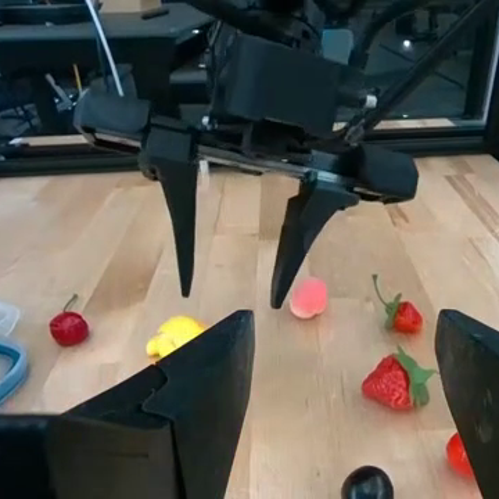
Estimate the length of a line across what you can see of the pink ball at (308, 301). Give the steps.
Actual span ≈ 3.1 cm
Edges: (308, 277), (308, 318)
Apparent span = 318 - 277 = 41 px
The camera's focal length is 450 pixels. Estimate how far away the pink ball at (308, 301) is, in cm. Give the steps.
Distance from the camera = focal length × actual span / apparent span = 450 × 3.1 / 41 = 34.0 cm
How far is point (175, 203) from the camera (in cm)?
23.5
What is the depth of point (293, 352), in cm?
31.9
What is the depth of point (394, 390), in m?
0.265
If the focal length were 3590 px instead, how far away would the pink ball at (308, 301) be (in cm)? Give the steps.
Distance from the camera = focal length × actual span / apparent span = 3590 × 3.1 / 41 = 271.4 cm
